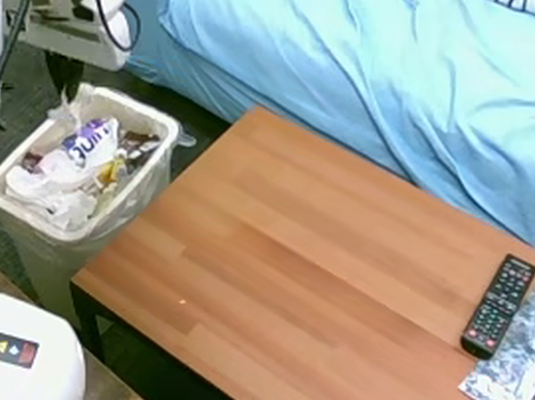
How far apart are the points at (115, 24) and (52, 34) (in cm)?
10.2
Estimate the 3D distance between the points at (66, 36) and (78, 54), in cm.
3.0
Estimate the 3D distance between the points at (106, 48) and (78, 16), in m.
0.059
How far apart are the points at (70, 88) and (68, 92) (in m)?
0.010
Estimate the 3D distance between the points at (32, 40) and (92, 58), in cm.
9.9
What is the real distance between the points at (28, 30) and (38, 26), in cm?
2.2
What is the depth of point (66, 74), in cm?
113.7
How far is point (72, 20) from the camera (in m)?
1.032
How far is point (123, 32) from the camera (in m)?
1.061
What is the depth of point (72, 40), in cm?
107.8
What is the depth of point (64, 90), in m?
1.165
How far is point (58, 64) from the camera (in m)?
1.131
